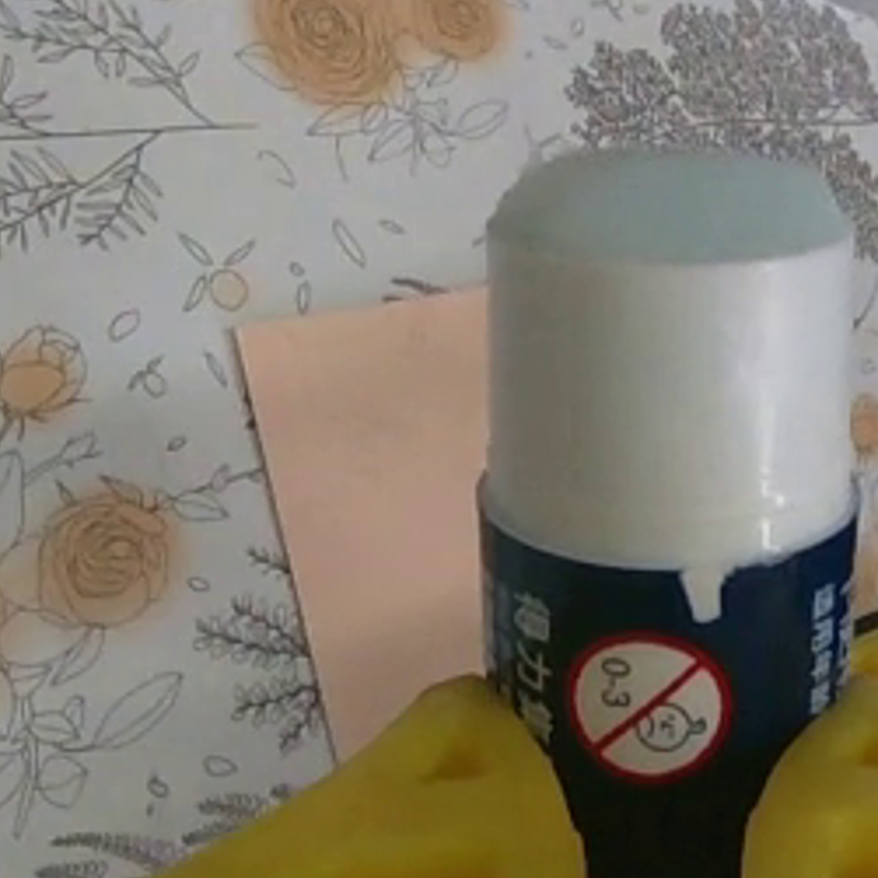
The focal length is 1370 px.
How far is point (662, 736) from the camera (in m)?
0.081
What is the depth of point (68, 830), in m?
0.255
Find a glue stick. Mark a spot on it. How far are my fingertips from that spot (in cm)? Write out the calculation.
Where the fingertips would meet: pixel (664, 773), depth ≈ 9.4 cm
Glue stick: pixel (669, 501), depth ≈ 7.8 cm
Forward = object depth - fingertip depth = 7.8 - 9.4 = -1.6 cm
Right of the fingertips ≈ 0.0 cm
Down from the fingertips ≈ -2.1 cm
Straight-line distance = √(forward² + right² + down²) = √((-1.6)² + 0.0² + (-2.1)²) = 2.6 cm
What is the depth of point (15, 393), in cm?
27.0
